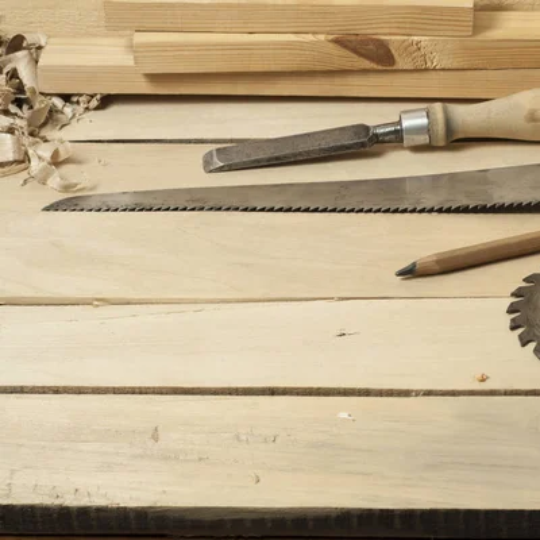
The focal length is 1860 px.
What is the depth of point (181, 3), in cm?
133.4
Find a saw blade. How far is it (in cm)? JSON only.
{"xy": [444, 191], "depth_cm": 122.6}
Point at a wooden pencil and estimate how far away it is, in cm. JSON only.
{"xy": [537, 242], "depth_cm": 116.3}
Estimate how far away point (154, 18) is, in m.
1.34
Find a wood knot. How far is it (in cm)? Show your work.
Location: (367, 49)
Edge pixels: (331, 38), (396, 60)
Size in the image = sqrt((396 - 331)**2 + (60 - 38)**2) = 69 px
True size ~ 4.9 cm
Distance from the camera = focal length * true size / size in the image = 1860 * 4.9 / 69 = 132.1 cm
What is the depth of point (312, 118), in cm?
135.1
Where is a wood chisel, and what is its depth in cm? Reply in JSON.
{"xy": [429, 127], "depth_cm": 128.2}
